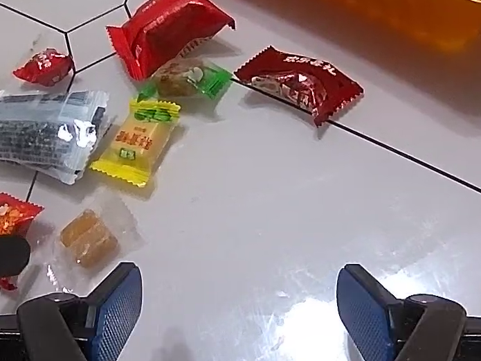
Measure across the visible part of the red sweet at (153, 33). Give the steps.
Real size ≈ 5.9 cm
Edge pixels: (118, 54), (210, 1)
Size in pixels = √((210 − 118)² + (54 − 1)²) = 106 px
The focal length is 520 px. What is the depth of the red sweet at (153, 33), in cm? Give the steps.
Depth = focal length × real size / size in pixels = 520 × 5.9 / 106 = 28.9 cm
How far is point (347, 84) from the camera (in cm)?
24.5
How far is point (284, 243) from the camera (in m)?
0.21
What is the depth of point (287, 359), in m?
0.18
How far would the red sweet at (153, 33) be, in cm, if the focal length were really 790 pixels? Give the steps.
Depth = focal length × real size / size in pixels = 790 × 5.9 / 106 = 44.0 cm
